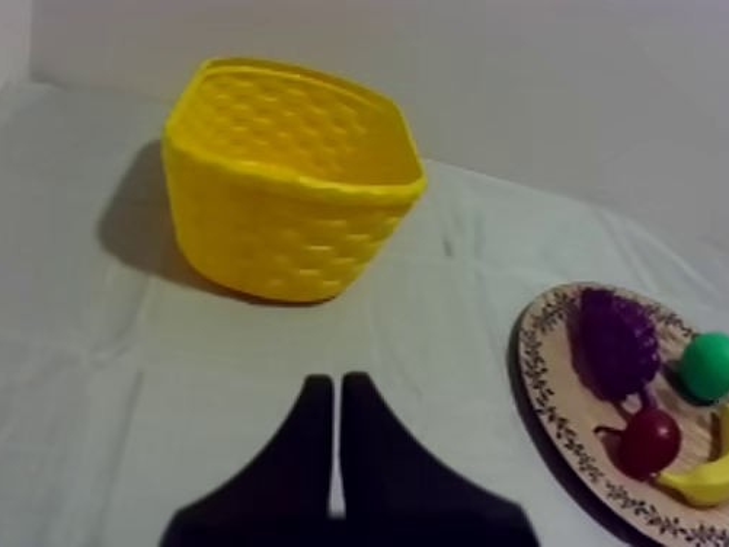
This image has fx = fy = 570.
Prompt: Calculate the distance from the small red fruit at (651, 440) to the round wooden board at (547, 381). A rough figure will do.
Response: I get 0.10 meters.

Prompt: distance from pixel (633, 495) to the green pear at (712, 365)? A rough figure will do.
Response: I'd say 0.18 meters.

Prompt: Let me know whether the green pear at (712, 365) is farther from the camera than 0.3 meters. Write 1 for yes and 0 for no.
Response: 1

